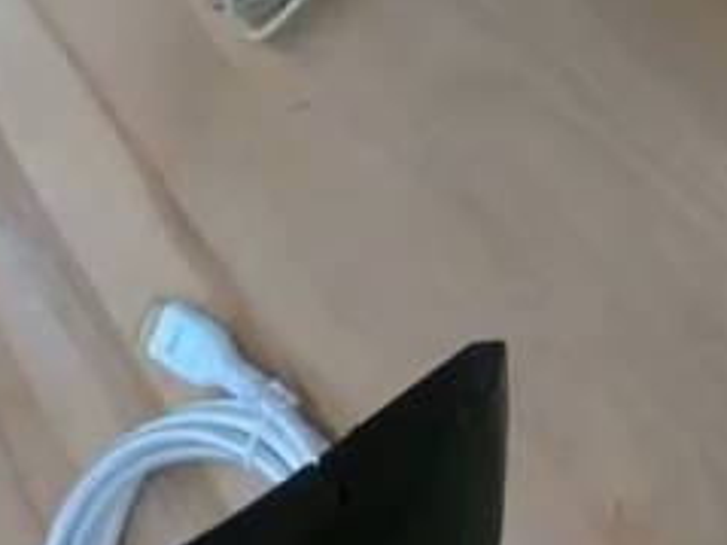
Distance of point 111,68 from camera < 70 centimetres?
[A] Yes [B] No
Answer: [A]
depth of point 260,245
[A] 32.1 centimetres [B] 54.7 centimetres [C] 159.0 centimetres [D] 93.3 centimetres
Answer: [A]
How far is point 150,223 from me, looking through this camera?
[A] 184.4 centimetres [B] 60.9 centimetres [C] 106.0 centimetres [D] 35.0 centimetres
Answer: [D]
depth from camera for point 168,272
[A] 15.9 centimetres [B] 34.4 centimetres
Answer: [B]
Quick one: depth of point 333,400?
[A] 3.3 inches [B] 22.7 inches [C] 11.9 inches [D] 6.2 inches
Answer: [C]
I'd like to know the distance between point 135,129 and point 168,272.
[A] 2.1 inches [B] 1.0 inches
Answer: [A]
